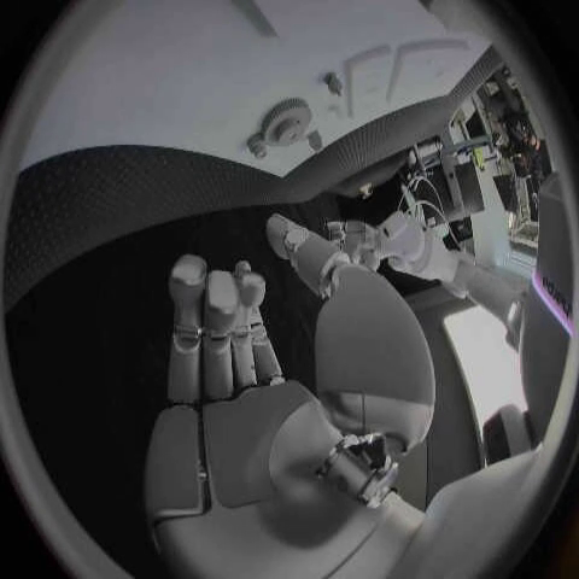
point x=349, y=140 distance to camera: 28 centimeters.
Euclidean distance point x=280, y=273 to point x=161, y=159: 89 centimeters.
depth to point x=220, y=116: 11 centimeters.
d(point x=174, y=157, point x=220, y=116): 6 centimeters.
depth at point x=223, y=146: 15 centimeters.
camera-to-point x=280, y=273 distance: 99 centimeters.
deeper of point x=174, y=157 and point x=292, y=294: Point x=292, y=294.
